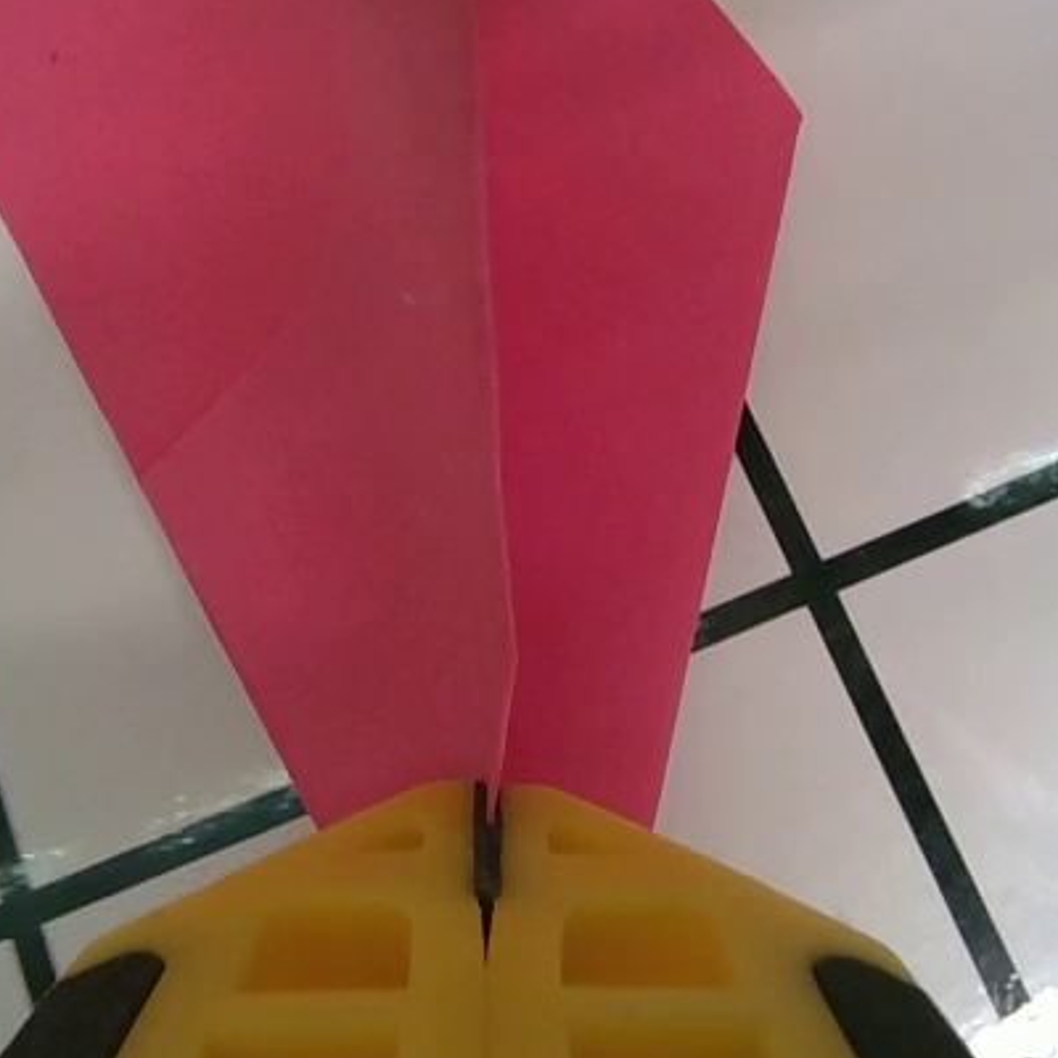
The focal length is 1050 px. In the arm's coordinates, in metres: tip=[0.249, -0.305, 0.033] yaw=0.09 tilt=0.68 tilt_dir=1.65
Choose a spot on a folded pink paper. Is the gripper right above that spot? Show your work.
Folded pink paper: pixel (321, 347)
Going straight down, the gripper lands at: (487, 806)
Error right in the picture ~ -0.021 m
Error up in the picture ~ 0.054 m
Picture right, in the arm's axes = (cos(yaw), sin(yaw)) = (cos(0.09), sin(0.09)) = (0.996, 0.090)
Picture up, in the arm's axes = (-sin(yaw), cos(yaw)) = (-0.090, 0.996)
Move = error right * picture right + error up * picture up = -0.021 * (0.996, 0.090) + 0.054 * (-0.090, 0.996) = (-0.026, 0.052) m
New position = tip + move = (0.249, -0.305) + (-0.026, 0.052) = (0.223, -0.253) m
Length of the move = sqrt((-0.026)**2 + 0.052**2) = 0.058 m
Lined up (within 0.02 m)? 0.058 >= 0.02, so no
